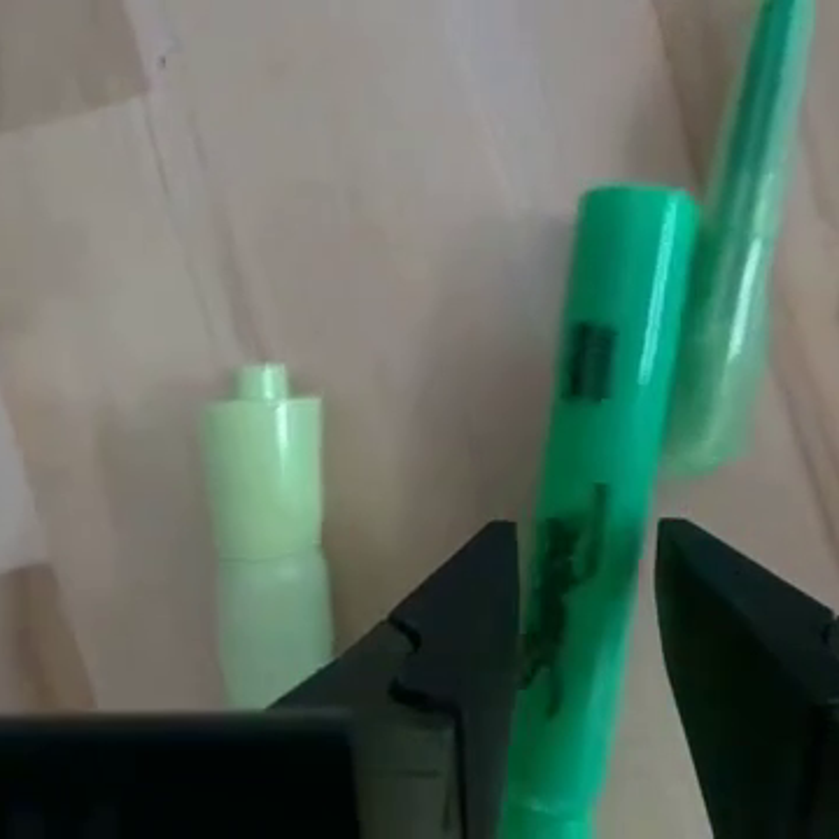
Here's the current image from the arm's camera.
Input: If the robot must leave behind whichever item appears nearer the bottom of the photo, which of the pale green highlighter at pixel 264,525 or the bright green highlighter at pixel 602,397 does it take?
Output: The bright green highlighter
Input: If a visual-servo error is the bright green highlighter at pixel 602,397's pixel position minus the pale green highlighter at pixel 264,525's, does the x part of that error point right or left?
Output: Right
Input: Which edge of the image, right or left, should be trimmed inward to remove the pale green highlighter at pixel 264,525 while keeping the bright green highlighter at pixel 602,397?
Output: Left
